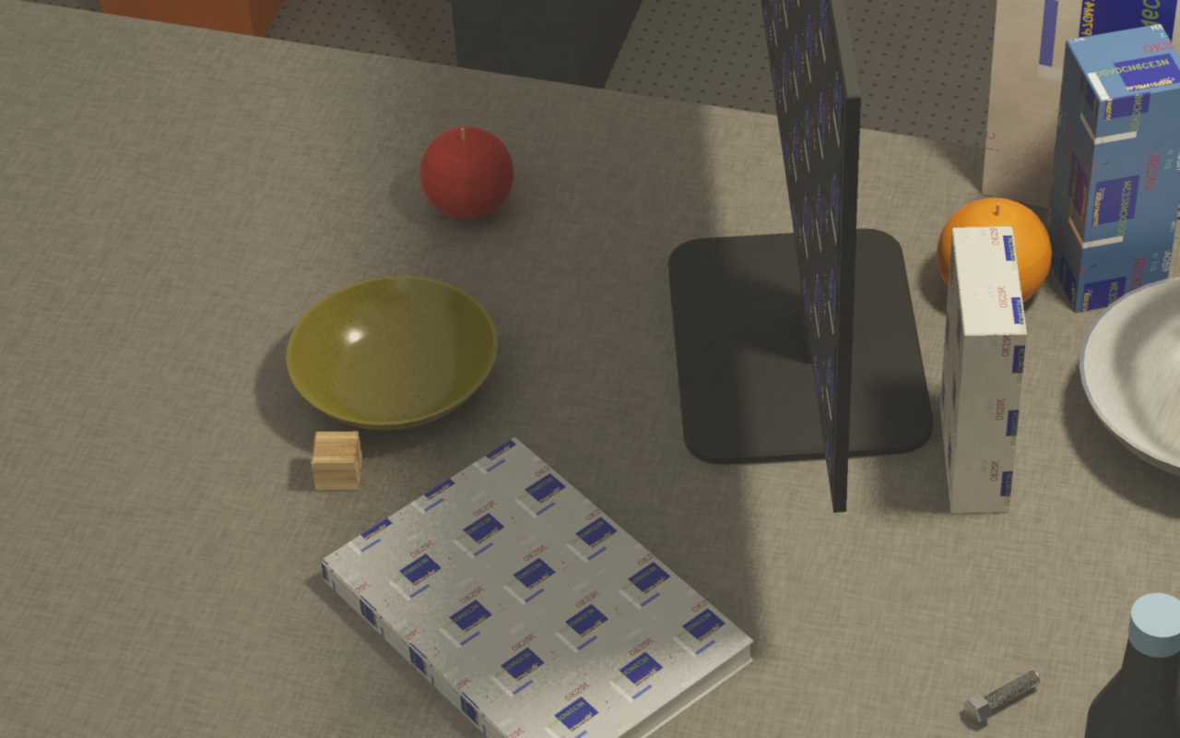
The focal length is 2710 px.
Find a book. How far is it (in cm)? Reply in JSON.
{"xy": [536, 607], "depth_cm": 172.8}
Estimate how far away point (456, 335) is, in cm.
191.6
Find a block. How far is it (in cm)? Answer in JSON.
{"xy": [336, 460], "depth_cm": 181.4}
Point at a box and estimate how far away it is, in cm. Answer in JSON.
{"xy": [1115, 165], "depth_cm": 183.0}
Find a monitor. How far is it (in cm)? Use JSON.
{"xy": [761, 296], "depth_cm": 193.5}
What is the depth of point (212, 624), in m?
1.756
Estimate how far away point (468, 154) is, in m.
1.978
